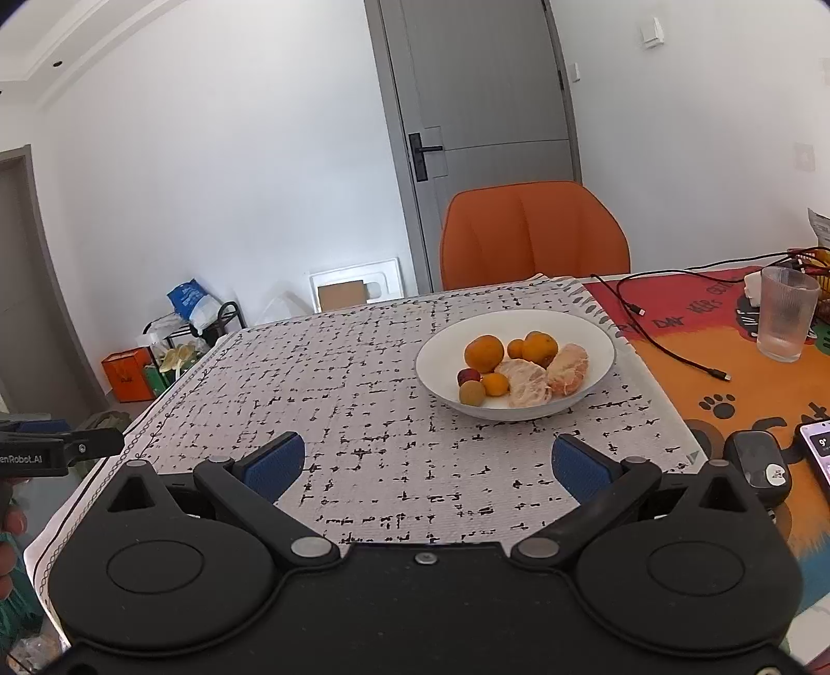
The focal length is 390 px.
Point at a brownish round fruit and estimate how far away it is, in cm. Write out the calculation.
Location: (485, 352)
Endpoints: (472, 341), (497, 365)
Apparent size = √((497 − 472)² + (365 − 341)²) = 35 px
Real size ≈ 3.7 cm
Depth = focal length × real size / apparent size = 390 × 3.7 / 35 = 41.2 cm
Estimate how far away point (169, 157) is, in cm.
161.0
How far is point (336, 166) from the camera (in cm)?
169.0
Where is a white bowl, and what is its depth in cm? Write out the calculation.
Location: (439, 362)
Endpoints: (417, 374), (614, 356)
Apparent size = √((614 − 417)² + (374 − 356)²) = 198 px
Real size ≈ 19.7 cm
Depth = focal length × real size / apparent size = 390 × 19.7 / 198 = 38.8 cm
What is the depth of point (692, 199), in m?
0.859
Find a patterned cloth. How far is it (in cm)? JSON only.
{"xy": [396, 467], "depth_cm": 31.9}
